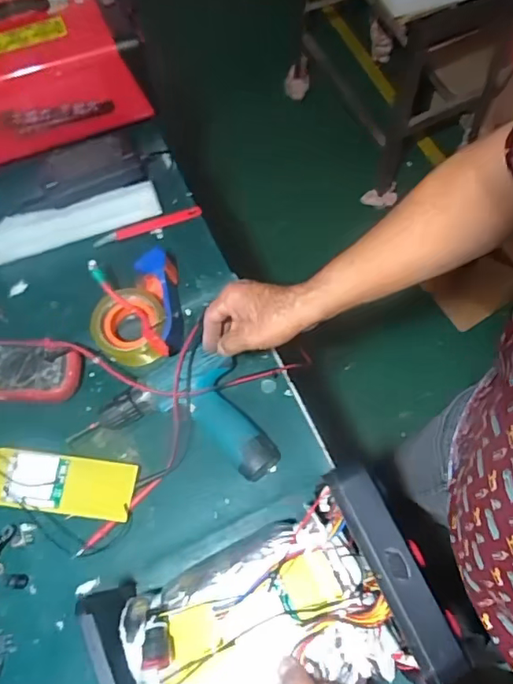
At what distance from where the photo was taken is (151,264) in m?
0.780

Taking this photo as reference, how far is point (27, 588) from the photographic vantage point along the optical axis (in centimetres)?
66.8

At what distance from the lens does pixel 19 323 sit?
847 mm

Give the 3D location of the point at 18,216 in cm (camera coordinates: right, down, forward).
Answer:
(-35.2, -18.8, 87.3)

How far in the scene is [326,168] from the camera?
2420 millimetres

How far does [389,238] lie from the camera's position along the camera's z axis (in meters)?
0.470

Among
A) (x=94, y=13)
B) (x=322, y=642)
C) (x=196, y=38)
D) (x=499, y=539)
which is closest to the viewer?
(x=499, y=539)

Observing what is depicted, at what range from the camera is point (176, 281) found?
82.6 centimetres

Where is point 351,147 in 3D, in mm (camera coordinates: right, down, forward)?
(442, -859, 2360)

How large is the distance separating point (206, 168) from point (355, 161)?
0.669 m

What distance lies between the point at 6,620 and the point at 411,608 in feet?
1.571

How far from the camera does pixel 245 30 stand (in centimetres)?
194.6

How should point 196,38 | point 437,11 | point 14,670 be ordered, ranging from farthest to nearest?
point 196,38
point 437,11
point 14,670

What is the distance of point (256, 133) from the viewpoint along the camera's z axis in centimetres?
226.5

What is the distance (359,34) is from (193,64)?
2.193 ft

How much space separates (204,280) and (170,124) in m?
1.506

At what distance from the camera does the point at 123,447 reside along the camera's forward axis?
2.415ft

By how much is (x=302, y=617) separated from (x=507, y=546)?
0.269 m

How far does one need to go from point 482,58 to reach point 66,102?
1.688m

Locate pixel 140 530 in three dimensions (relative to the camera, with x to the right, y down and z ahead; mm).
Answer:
(-140, 241, 686)

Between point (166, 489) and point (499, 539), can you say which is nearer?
point (499, 539)

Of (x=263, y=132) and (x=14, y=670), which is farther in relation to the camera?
(x=263, y=132)

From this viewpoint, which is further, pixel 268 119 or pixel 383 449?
pixel 268 119
